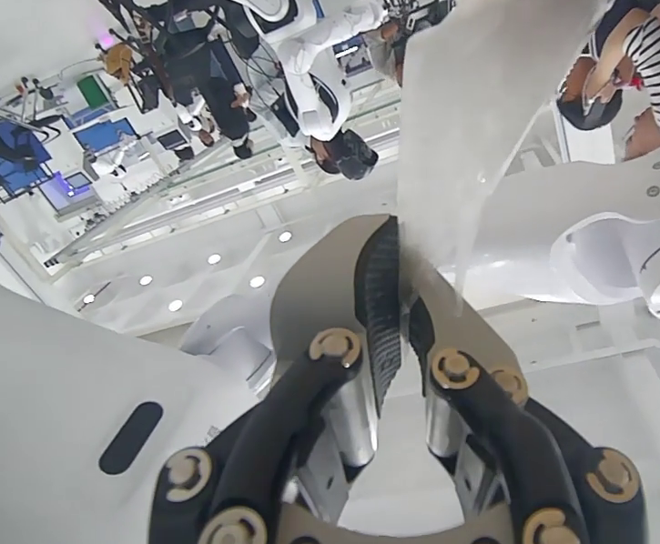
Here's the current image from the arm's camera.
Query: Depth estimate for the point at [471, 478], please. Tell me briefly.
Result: It's 82 millimeters away.
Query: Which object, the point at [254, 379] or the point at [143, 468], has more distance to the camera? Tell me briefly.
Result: Probably the point at [254, 379].
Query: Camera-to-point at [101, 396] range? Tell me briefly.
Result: Roughly 408 millimeters from the viewpoint.
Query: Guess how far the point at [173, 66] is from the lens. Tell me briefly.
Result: 2791 millimeters or so.
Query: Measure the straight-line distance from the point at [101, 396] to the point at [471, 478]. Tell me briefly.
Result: Looks like 401 millimeters.
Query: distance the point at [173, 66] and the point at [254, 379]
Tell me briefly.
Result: Looks like 2806 millimeters.
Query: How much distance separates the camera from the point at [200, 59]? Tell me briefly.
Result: It's roughly 2786 millimeters from the lens.
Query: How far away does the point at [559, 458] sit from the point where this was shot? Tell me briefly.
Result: Around 68 millimeters.
